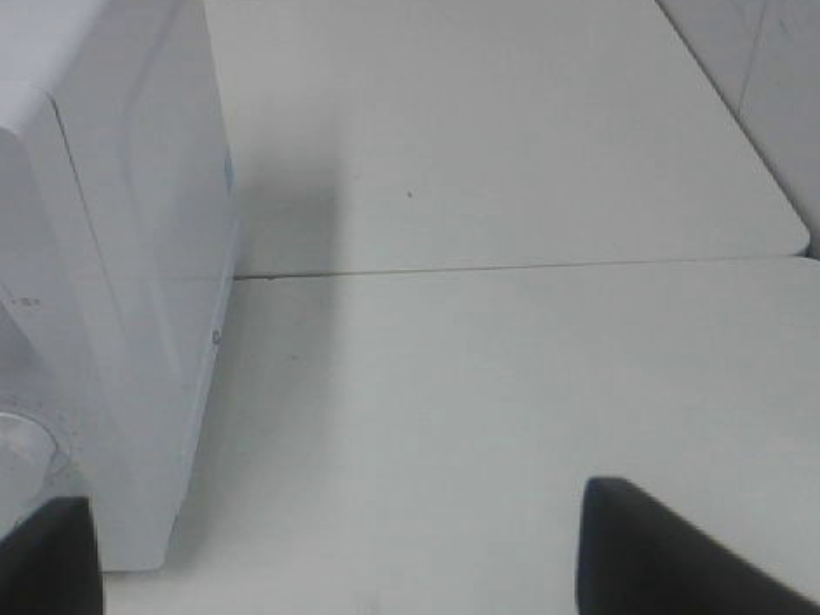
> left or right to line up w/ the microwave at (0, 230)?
Left.
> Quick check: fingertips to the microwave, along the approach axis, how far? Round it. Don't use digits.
Sixteen centimetres.
